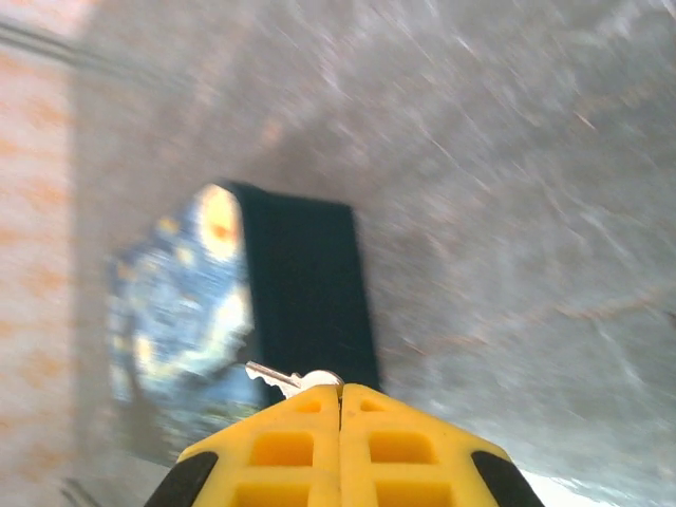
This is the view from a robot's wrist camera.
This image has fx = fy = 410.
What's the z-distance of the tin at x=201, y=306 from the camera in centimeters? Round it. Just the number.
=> 19
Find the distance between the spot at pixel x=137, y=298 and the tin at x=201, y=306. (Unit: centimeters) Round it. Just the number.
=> 8
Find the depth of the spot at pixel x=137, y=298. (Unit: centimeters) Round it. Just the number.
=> 24
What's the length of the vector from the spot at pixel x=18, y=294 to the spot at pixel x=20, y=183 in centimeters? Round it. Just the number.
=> 18
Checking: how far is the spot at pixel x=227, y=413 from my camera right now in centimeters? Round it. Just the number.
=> 17
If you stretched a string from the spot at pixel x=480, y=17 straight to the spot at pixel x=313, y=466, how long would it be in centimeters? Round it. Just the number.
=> 19
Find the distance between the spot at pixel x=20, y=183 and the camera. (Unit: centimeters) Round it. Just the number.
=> 66
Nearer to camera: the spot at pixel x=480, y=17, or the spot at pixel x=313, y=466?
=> spot at pixel x=313, y=466
